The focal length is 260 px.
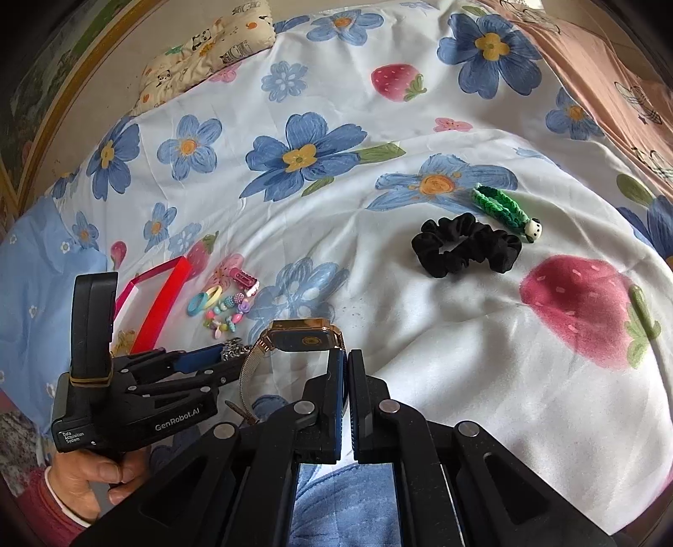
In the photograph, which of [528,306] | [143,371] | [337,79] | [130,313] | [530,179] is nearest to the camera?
[528,306]

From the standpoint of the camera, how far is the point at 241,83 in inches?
16.57

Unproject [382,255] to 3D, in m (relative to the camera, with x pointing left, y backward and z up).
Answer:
(-0.037, -0.227, 0.030)

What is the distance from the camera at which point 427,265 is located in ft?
0.629

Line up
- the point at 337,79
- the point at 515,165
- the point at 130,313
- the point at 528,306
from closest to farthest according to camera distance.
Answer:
the point at 528,306 → the point at 515,165 → the point at 130,313 → the point at 337,79

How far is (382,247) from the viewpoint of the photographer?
0.764 feet

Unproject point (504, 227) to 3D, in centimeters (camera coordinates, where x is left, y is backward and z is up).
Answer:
(-14.1, -18.8, 5.3)

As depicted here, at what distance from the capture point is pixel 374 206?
11.17 inches

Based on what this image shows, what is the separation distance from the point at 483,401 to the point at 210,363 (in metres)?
0.211

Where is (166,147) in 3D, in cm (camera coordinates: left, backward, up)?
(43.1, -46.1, 34.7)

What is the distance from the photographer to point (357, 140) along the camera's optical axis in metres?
0.437

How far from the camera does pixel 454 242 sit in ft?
0.625

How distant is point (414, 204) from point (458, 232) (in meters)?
0.070

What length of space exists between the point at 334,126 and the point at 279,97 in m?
0.151

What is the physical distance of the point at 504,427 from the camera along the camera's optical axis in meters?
0.094

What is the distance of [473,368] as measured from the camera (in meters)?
0.122

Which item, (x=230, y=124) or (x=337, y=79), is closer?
(x=337, y=79)

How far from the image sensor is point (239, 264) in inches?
12.73

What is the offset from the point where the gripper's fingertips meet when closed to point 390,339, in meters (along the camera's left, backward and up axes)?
(-0.031, -0.036, 0.003)

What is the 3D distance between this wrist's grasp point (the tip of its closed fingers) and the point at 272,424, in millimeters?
65

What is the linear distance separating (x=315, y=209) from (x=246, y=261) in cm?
11.4

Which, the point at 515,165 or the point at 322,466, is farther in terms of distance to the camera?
the point at 515,165

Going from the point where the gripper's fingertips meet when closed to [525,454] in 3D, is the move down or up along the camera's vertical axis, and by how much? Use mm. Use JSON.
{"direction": "down", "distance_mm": 43}

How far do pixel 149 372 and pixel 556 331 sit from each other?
0.971 ft

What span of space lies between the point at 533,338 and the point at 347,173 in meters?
0.352

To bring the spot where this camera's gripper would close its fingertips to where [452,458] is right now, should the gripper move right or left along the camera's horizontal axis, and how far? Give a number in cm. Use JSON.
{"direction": "right", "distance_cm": 3.3}

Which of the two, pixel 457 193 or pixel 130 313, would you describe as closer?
pixel 457 193
